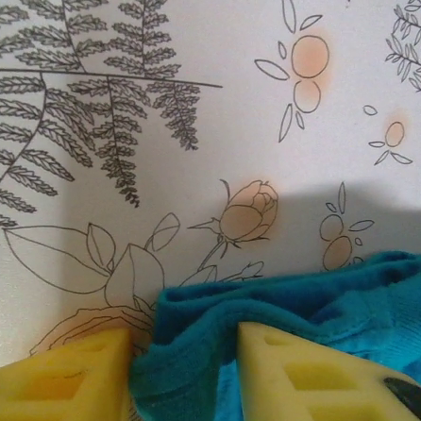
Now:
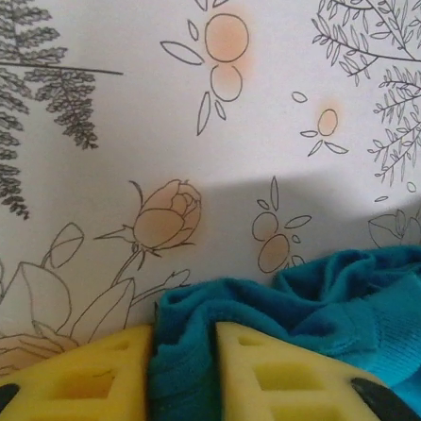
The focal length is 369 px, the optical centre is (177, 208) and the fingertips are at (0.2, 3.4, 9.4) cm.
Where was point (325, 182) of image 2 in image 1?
[389, 190]
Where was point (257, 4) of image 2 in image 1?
[338, 26]
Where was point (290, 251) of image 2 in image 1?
[352, 252]
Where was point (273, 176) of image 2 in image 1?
[341, 182]
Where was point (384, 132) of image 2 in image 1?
out of view
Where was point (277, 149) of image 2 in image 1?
[347, 157]
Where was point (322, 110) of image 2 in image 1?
[390, 123]
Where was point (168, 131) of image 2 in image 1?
[255, 138]
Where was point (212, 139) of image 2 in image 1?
[291, 146]
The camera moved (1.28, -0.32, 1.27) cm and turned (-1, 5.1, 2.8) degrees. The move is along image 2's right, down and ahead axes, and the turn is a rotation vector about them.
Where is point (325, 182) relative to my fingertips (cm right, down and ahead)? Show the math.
Same point in image 1: (389, 190)
Lens distortion: small, but the shift is too small to rely on once the turn is undone
Depth by eye ≈ 11.5 cm
Right of the camera = (x - centre x) * depth / focal length = (325 - 177) * 11.5 / 369 = 4.6 cm
Down from the camera = (y - centre y) * depth / focal length = (182 - 208) * 11.5 / 369 = -0.8 cm
Offset = (right, down, depth) - fingertips = (4.6, -0.8, 11.5) - (0.2, 3.4, 9.4) = (4.4, -4.2, 2.1) cm
Between the fingers? no
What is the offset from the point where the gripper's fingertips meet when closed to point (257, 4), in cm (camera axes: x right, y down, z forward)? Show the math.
Same point in image 1: (338, 26)
Lens distortion: small
Without the rotation = (338, 26) rotated by (1, -5.1, -2.8) degrees = (293, 17)
Disparity in x = 293 - 257 = 36 px
Pixels from centre = 293 - 177 = 116 px
Depth = (focal length * move right - pixels from centre * move ahead) / disparity = (369 * 1.28 - 116 * 1.27) / 36 = (472.32 - 147.32) / 36 = 325 / 36 = 9.0 cm
Right of the camera = (x - centre x) * depth / focal length = (257 - 177) * 9.0 / 369 = 2.0 cm
Down from the camera = (y - centre y) * depth / focal length = (4 - 208) * 9.0 / 369 = -5.0 cm
Offset = (right, down, depth) - fingertips = (2.0, -5.0, 9.0) - (0.2, 3.4, 9.4) = (1.8, -8.4, -0.4) cm
Between the fingers? no
